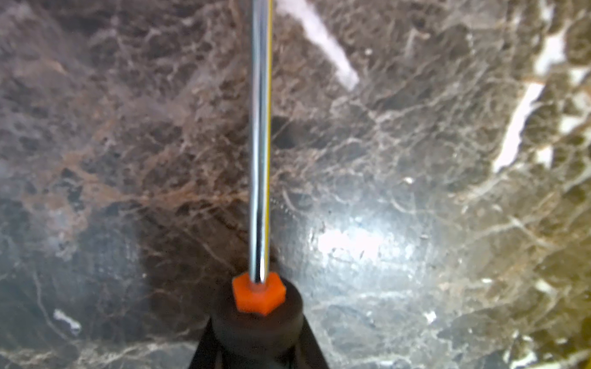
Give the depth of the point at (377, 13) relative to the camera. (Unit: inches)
3.0 inches
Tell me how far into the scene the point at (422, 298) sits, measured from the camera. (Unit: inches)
4.4 inches
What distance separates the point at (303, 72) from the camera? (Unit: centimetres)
7.6 centimetres
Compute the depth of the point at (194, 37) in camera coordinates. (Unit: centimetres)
6.8 centimetres
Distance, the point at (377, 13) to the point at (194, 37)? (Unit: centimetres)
4.7 centimetres
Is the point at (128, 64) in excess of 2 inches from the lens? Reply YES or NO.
YES
